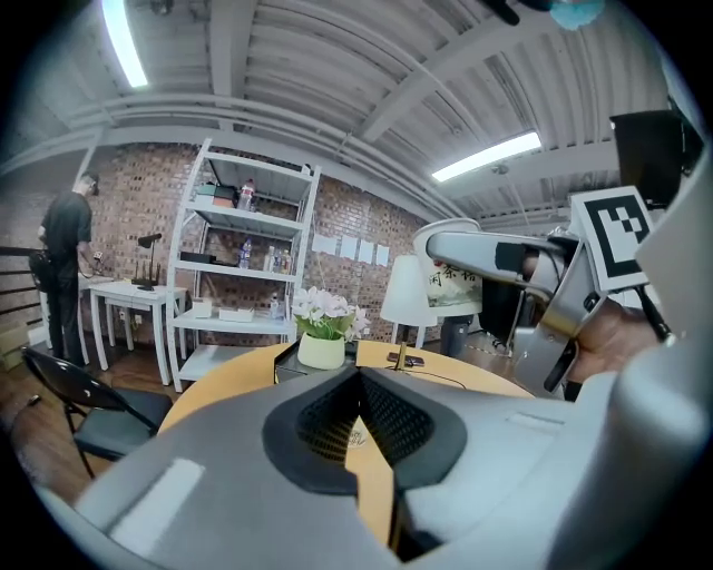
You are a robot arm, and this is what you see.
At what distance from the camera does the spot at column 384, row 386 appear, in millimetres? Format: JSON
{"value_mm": 81}
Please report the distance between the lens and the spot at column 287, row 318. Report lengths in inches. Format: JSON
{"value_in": 58.3}
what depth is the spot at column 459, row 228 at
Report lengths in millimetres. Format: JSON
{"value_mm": 135}
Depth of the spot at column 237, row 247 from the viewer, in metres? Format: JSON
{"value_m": 1.511}
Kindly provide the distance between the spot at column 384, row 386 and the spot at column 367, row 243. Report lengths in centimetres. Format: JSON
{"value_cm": 227.1}
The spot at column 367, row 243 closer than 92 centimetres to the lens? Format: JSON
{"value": false}
